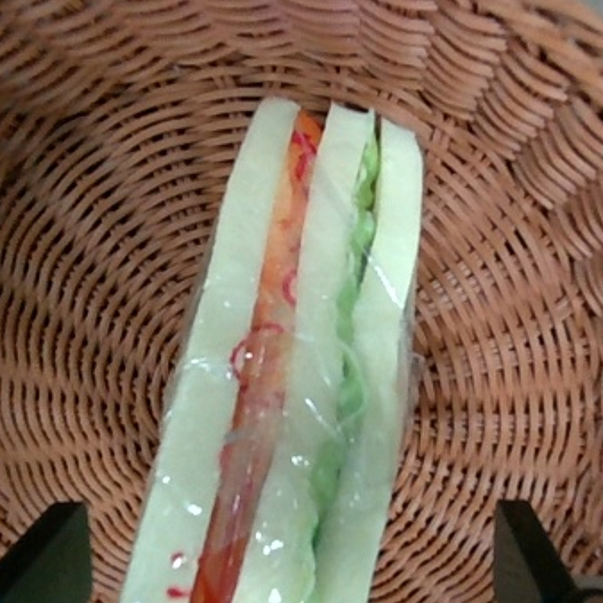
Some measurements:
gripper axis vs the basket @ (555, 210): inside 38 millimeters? nope
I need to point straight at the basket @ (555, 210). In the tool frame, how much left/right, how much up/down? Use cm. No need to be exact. 6 centimeters right, then 7 centimeters up
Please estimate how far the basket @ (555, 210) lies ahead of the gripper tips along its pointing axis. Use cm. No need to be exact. around 5 centimeters
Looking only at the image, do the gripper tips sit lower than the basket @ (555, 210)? yep
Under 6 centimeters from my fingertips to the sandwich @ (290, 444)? yep
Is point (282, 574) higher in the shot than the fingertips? nope
